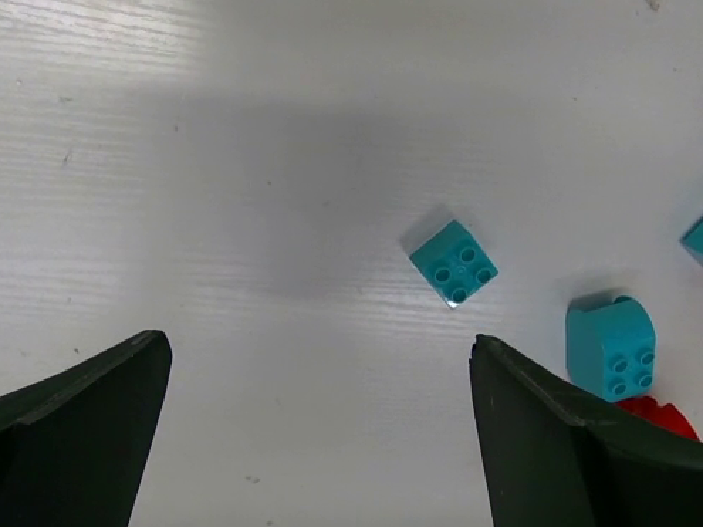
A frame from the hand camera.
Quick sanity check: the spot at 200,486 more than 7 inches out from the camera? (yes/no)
yes
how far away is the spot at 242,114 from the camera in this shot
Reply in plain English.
About 9.9 inches from the camera.
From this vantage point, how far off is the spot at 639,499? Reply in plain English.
2.4 inches from the camera.
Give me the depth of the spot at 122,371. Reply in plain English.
That's 4.7 inches.
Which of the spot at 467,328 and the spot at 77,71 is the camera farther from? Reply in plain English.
The spot at 467,328, I'd say.
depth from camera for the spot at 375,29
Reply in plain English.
Roughly 9.8 inches.
